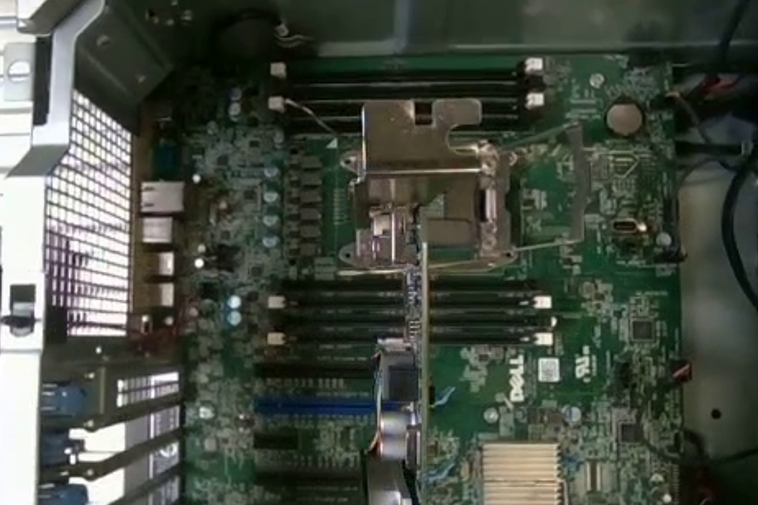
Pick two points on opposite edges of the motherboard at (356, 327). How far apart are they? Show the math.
Actual size ≈ 29.1 cm
Edges: (179, 335), (679, 315)
Apparent size = sqrt((679 - 179)^2 + (335 - 315)^2) = 500 px
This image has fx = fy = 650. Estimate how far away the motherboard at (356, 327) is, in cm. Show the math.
Distance from the camera = focal length * actual size / apparent size = 650 * 29.1 / 500 = 37.8 cm
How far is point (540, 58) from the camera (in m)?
0.363
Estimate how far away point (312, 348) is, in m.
0.378
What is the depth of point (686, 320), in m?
0.369
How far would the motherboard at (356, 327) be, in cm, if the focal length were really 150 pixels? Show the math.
Distance from the camera = focal length * actual size / apparent size = 150 * 29.1 / 500 = 8.7 cm
